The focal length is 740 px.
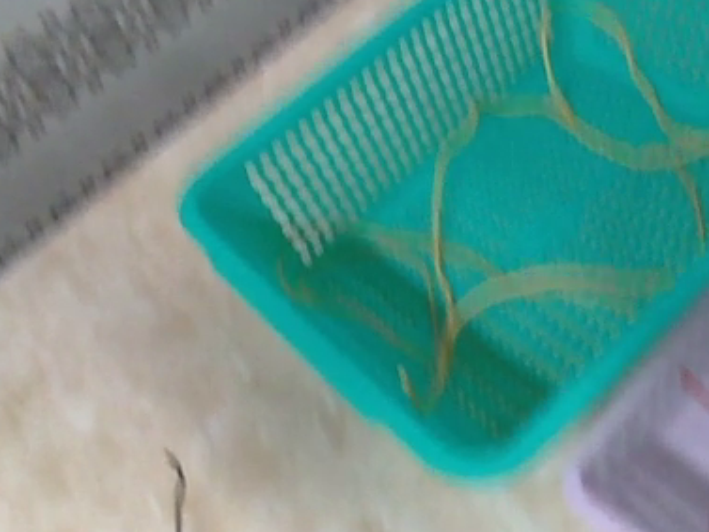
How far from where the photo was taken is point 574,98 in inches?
20.90

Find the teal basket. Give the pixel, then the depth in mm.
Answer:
(348, 375), 338 mm

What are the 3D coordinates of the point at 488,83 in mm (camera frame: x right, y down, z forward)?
(95, -129, 531)

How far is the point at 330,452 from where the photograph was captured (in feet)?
1.42

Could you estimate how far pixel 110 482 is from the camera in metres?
0.46

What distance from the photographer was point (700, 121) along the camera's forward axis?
48.8 centimetres

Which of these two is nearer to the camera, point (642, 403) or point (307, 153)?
point (642, 403)

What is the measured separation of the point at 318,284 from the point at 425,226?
82 millimetres

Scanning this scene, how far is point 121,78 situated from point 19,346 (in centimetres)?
24.6

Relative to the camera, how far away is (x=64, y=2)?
0.59 meters

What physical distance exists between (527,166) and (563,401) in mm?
244

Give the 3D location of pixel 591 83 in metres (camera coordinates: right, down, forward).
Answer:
(0.171, -0.131, 0.534)

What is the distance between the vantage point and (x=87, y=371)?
0.52 m

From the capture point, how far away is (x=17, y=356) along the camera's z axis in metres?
0.55

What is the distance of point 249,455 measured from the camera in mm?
447

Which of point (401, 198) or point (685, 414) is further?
point (401, 198)

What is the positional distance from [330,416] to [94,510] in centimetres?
15.7

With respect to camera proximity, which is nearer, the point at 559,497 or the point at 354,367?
the point at 354,367
